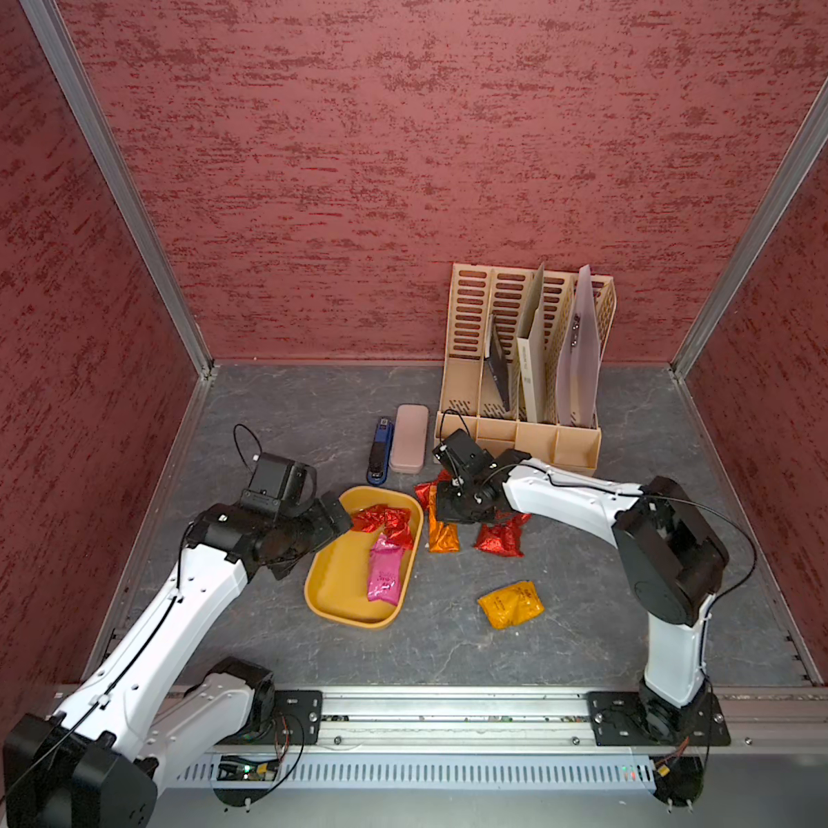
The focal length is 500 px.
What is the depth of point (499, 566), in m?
0.917
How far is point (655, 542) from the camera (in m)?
0.502
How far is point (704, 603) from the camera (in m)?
0.546
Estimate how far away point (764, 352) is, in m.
0.988
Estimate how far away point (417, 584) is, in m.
0.892
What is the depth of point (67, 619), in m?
0.798
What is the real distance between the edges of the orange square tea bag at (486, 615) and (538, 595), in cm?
9.5
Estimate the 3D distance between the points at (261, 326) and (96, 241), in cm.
38.6
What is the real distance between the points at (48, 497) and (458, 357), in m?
0.865
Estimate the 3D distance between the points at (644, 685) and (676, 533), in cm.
25.5
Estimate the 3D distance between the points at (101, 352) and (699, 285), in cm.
120.6
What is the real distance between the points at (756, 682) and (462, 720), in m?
0.477
